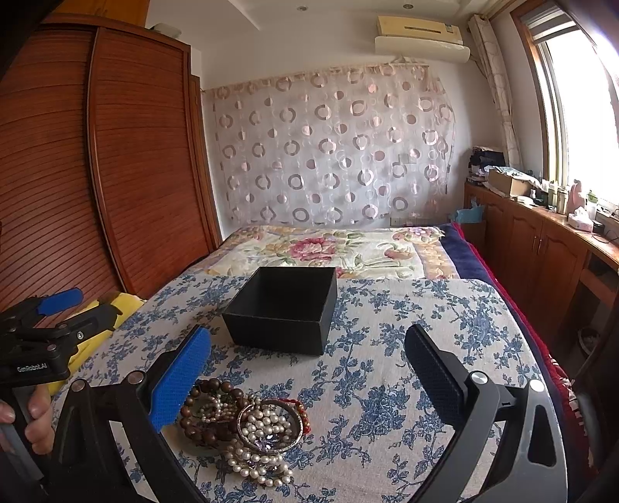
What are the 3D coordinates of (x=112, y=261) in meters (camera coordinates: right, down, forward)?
(-0.817, 0.001, 0.745)

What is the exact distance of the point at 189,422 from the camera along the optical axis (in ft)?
0.587

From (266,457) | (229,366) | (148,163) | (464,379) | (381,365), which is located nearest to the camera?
(464,379)

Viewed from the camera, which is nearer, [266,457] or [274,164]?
[266,457]

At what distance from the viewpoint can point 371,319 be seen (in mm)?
326

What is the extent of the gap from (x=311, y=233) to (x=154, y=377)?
1.439 metres

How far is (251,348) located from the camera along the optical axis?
0.300m

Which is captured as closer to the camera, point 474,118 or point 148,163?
point 148,163

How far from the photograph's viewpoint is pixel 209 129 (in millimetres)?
2010

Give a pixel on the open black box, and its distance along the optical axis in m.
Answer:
(282, 309), 0.366 m

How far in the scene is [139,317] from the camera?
37.8cm

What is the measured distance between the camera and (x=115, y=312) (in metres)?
0.131

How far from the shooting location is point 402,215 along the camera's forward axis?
206.7 cm

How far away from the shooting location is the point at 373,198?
6.811ft

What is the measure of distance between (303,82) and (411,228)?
5.246 ft

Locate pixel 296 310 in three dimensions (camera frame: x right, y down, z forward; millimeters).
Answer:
(-19, 75, 363)

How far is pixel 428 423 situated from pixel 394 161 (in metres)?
2.104

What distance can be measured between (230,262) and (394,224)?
158.4 cm
